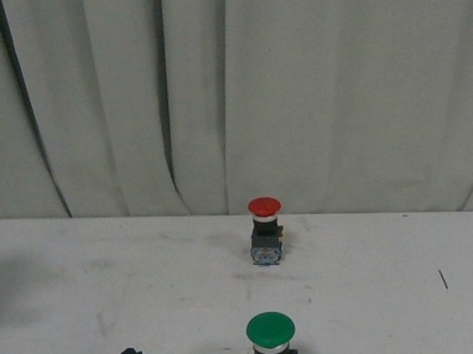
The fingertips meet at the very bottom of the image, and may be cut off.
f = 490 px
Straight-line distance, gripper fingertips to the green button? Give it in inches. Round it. approx. 11in
